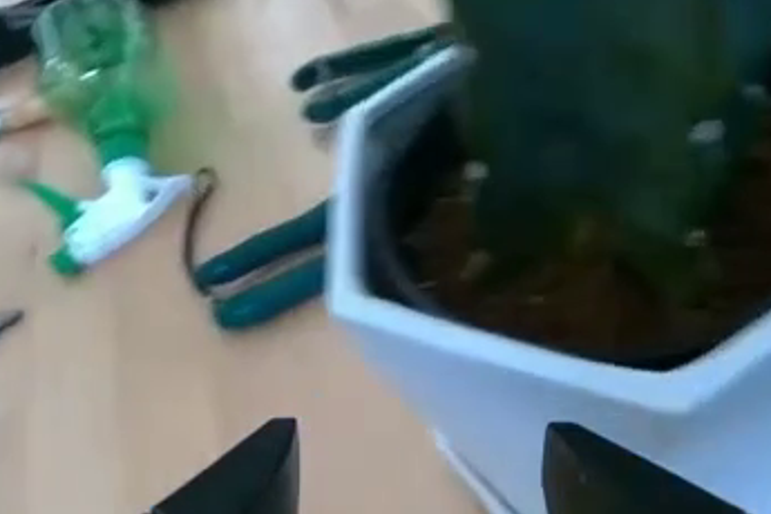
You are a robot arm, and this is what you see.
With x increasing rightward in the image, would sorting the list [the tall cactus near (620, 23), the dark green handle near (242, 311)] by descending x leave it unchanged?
Yes
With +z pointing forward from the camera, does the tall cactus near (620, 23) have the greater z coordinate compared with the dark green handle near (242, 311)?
No
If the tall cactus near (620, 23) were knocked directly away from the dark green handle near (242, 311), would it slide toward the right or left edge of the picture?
Right
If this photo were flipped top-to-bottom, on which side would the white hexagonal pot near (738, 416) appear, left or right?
Right
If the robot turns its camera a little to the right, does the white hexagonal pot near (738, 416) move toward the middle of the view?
Yes
